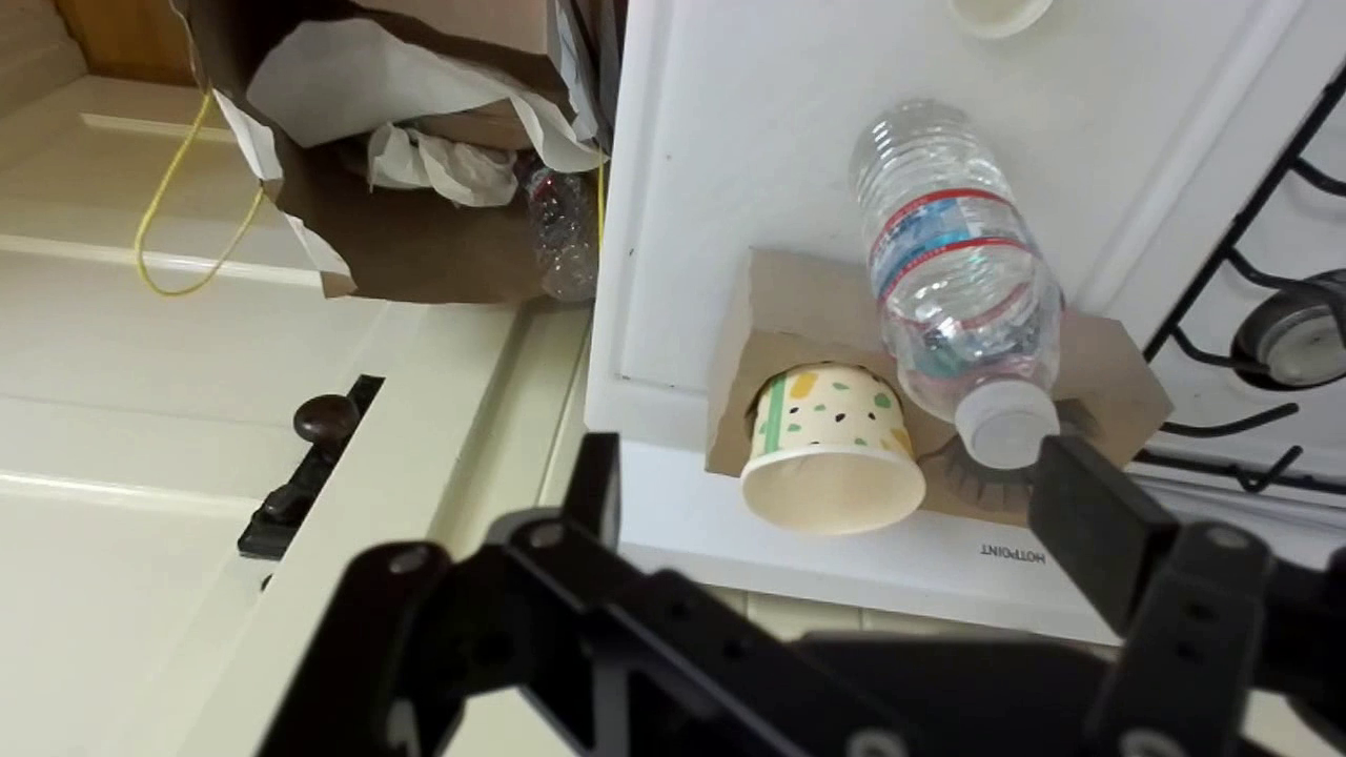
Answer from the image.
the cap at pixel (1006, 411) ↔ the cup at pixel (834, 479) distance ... 19.0 centimeters
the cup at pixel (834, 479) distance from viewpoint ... 41.3 centimeters
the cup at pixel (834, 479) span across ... 7.3 centimeters
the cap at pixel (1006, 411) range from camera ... 22.8 centimeters
